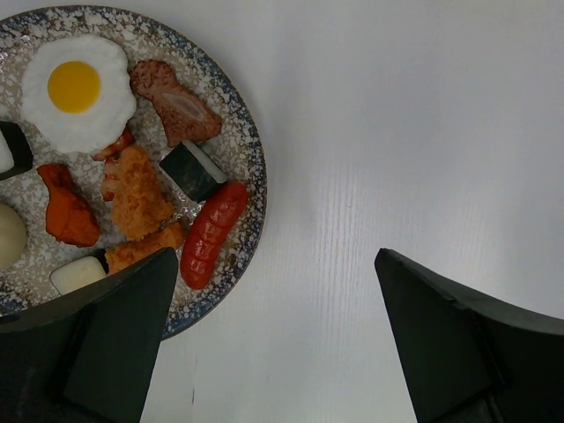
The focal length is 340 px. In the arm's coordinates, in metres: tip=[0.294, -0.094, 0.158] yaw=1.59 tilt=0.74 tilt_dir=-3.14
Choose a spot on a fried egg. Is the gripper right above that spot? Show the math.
Fried egg: pixel (79, 101)
Where the gripper would land: (277, 216)
Gap right in the image ≈ -0.147 m
Gap up in the image ≈ 0.088 m
Image right, in the arm's axes = (cos(yaw), sin(yaw)) = (cos(1.59), sin(1.59)) = (-0.019, 1.000)
Image up, in the arm's axes = (-sin(yaw), cos(yaw)) = (-1.000, -0.019)
Move = gap right × image right + gap up × image up = -0.147 × (-0.019, 1.000) + 0.088 × (-1.000, -0.019) = (-0.085, -0.149) m
New position = tip + move = (0.294, -0.094) + (-0.085, -0.149) = (0.209, -0.243) m
Length of the move = √((-0.085)² + (-0.149)²) = 0.172 m
Lined up (within 0.02 m)? 0.172 ≥ 0.02, so no
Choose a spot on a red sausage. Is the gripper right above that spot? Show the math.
Red sausage: pixel (216, 219)
Where the gripper would land: (277, 216)
Gap right in the image ≈ -0.046 m
Gap up in the image ≈ 0.001 m
Image right, in the arm's axes = (cos(yaw), sin(yaw)) = (cos(1.59), sin(1.59)) = (-0.019, 1.000)
Image up, in the arm's axes = (-sin(yaw), cos(yaw)) = (-1.000, -0.019)
Move = gap right × image right + gap up × image up = -0.046 × (-0.019, 1.000) + 0.001 × (-1.000, -0.019) = (0.000, -0.046) m
New position = tip + move = (0.294, -0.094) + (0.000, -0.046) = (0.294, -0.140) m
Length of the move = √(0.000² + (-0.046)²) = 0.046 m
Lined up (within 0.02 m)? 0.046 ≥ 0.02, so no
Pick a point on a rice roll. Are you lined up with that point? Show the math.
Rice roll: pixel (187, 165)
Where the gripper would land: (277, 216)
Gap right in the image ≈ -0.064 m
Gap up in the image ≈ 0.041 m
Image right, in the arm's axes = (cos(yaw), sin(yaw)) = (cos(1.59), sin(1.59)) = (-0.019, 1.000)
Image up, in the arm's axes = (-sin(yaw), cos(yaw)) = (-1.000, -0.019)
Move = gap right × image right + gap up × image up = -0.064 × (-0.019, 1.000) + 0.041 × (-1.000, -0.019) = (-0.040, -0.065) m
New position = tip + move = (0.294, -0.094) + (-0.040, -0.065) = (0.254, -0.159) m
Length of the move = √((-0.040)² + (-0.065)²) = 0.076 m
Lined up (within 0.02 m)? 0.076 ≥ 0.02, so no
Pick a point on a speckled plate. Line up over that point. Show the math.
Speckled plate: pixel (145, 39)
Where the gripper would land: (277, 216)
Gap right in the image ≈ -0.102 m
Gap up in the image ≈ 0.137 m
Image right, in the arm's axes = (cos(yaw), sin(yaw)) = (cos(1.59), sin(1.59)) = (-0.019, 1.000)
Image up, in the arm's axes = (-sin(yaw), cos(yaw)) = (-1.000, -0.019)
Move = gap right × image right + gap up × image up = -0.102 × (-0.019, 1.000) + 0.137 × (-1.000, -0.019) = (-0.135, -0.105) m
New position = tip + move = (0.294, -0.094) + (-0.135, -0.105) = (0.159, -0.199) m
Length of the move = √((-0.135)² + (-0.105)²) = 0.171 m
Lined up already (within 0.02 m)? 0.171 ≥ 0.02, so no
